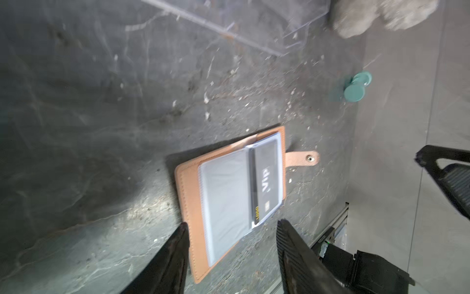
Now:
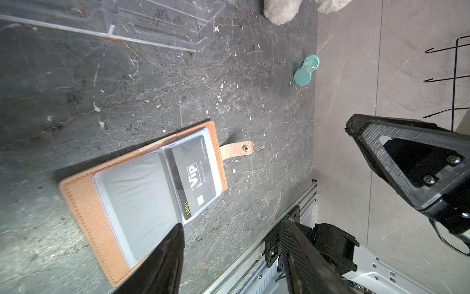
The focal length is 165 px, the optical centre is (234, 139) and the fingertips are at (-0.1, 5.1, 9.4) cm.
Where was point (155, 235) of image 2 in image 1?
[232, 235]
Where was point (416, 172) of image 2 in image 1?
out of view
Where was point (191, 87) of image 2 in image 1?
[271, 89]
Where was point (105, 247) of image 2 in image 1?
[196, 240]
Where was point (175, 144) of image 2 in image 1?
[257, 144]
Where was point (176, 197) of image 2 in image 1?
[250, 200]
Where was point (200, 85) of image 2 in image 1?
[277, 89]
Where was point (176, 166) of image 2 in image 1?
[255, 167]
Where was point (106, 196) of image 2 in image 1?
[205, 188]
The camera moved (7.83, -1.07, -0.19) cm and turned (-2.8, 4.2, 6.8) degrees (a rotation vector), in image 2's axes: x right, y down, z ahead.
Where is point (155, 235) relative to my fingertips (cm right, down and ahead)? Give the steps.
In image 1: (232, 235)
Lens distortion: small
Corrected for the turn = (232, 235) rotated by (2.8, -4.2, -6.8) degrees = (231, 225)
Parallax in x = 231 - 155 = 76 px
Pixels from centre = 231 - 234 = -3 px
Depth = (focal length * move right - pixels from centre * move ahead) / parallax = (165 * 7.83 - (-3) * (-0.19)) / 76 = (1291.95 - 0.57) / 76 = 1291.38 / 76 = 17.0 cm
Right of the camera ≈ -8.2 cm
Down from the camera ≈ 9.3 cm
Offset = (right, down, depth) - fingertips = (-8.2, 9.3, 17.0) - (-0.1, 5.1, 9.4) = (-8.1, 4.2, 7.6) cm
Between the fingers? no
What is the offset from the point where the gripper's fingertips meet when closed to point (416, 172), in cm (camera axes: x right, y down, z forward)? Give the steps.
In image 1: out of view, so can't triangulate
Depth ≈ 14.9 cm
Right of the camera ≈ 16.4 cm
Down from the camera ≈ 2.8 cm
Offset = (right, down, depth) - fingertips = (16.4, 2.8, 14.9) - (-0.1, 5.1, 9.4) = (16.5, -2.3, 5.5) cm
Between the fingers? no
